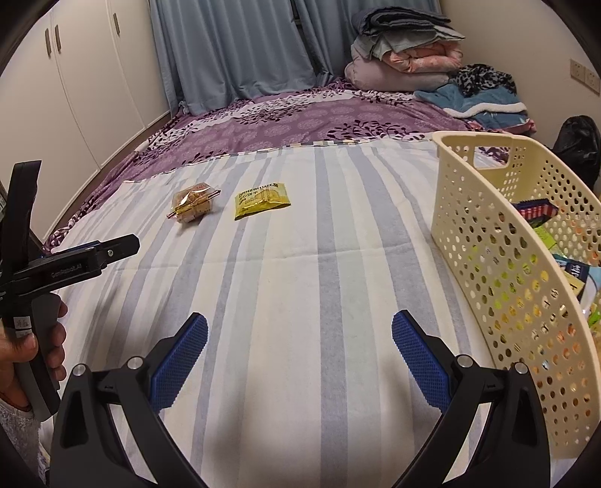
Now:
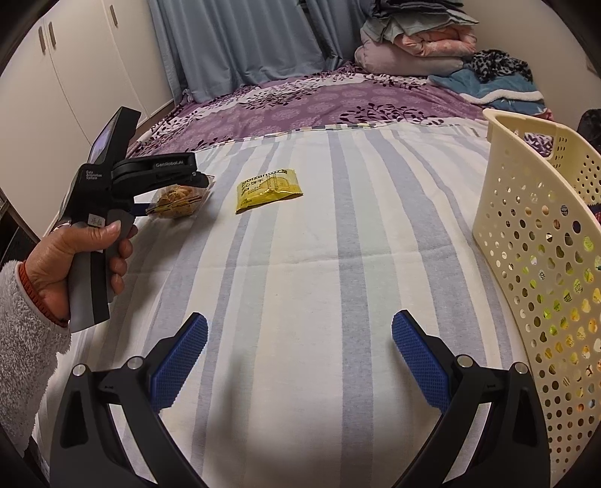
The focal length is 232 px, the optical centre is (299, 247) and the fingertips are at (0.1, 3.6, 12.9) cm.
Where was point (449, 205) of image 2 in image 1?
[412, 211]
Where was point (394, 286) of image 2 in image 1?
[362, 274]
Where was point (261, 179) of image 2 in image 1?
[256, 191]
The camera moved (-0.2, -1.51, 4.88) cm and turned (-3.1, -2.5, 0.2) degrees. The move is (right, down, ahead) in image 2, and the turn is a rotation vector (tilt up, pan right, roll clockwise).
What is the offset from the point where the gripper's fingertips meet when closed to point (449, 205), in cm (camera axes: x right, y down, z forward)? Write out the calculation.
Same point in image 1: (412, 211)
Lens distortion: too large to triangulate
Estimated depth ~ 18.5 cm
Right of the camera ~ 14.3 cm
Down from the camera ~ -4.0 cm
Offset = (right, down, depth) - fingertips = (14.3, -4.0, 18.5) - (0.1, 3.6, 12.9) = (14.2, -7.6, 5.6) cm
Would the fingertips close on that exact spot? no
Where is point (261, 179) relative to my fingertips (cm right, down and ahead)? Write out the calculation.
Same point in image 1: (256, 191)
Lens distortion: small
Corrected for the turn = (256, 191) rotated by (3.1, 2.5, -0.2) degrees = (266, 178)
Parallax in x = 266 - 261 = 5 px, too small to triangulate
Estimated depth ~ 25.9 cm
Right of the camera ~ -4.5 cm
Down from the camera ~ -7.9 cm
Offset = (right, down, depth) - fingertips = (-4.5, -7.9, 25.9) - (0.1, 3.6, 12.9) = (-4.6, -11.5, 13.0) cm
Would the fingertips close on that exact spot? no
